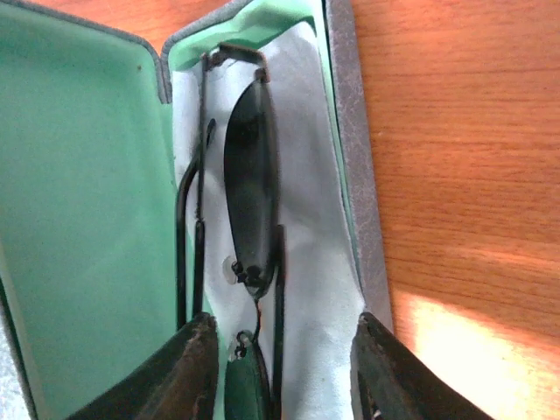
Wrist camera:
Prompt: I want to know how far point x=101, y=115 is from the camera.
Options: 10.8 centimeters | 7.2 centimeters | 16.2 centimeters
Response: 10.8 centimeters

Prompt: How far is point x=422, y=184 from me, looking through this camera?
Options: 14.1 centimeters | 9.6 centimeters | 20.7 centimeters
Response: 9.6 centimeters

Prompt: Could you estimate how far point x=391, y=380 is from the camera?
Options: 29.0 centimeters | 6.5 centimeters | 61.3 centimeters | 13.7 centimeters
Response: 6.5 centimeters

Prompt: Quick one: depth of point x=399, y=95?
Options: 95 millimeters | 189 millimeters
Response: 95 millimeters

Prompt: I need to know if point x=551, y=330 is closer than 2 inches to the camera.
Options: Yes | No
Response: No

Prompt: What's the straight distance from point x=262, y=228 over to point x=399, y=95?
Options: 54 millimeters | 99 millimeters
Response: 54 millimeters

